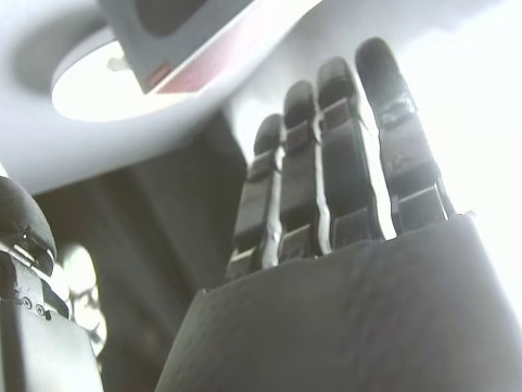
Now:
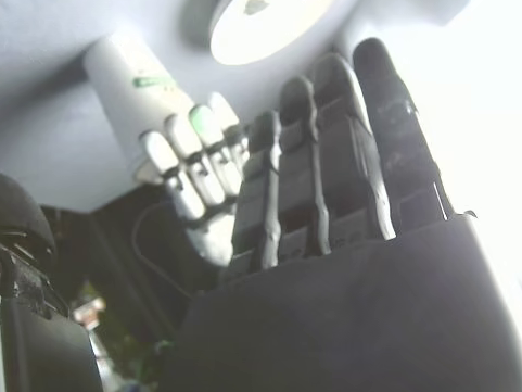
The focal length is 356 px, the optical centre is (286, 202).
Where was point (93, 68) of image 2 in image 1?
out of view
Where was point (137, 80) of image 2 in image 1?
out of view
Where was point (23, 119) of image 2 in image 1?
out of view
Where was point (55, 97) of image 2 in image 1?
out of view
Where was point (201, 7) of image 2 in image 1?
[45, 53]
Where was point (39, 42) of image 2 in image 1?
out of view
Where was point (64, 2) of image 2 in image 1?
out of view
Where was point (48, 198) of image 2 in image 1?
out of view
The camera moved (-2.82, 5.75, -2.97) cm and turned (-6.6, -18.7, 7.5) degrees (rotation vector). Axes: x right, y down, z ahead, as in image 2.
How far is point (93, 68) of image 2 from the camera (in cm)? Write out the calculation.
Same point in image 1: out of view, so can't triangulate
Depth by eye ≈ 31.8 cm
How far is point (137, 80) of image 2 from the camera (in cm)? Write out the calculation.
Same point in image 1: out of view, so can't triangulate
Depth by eye ≈ 30.7 cm
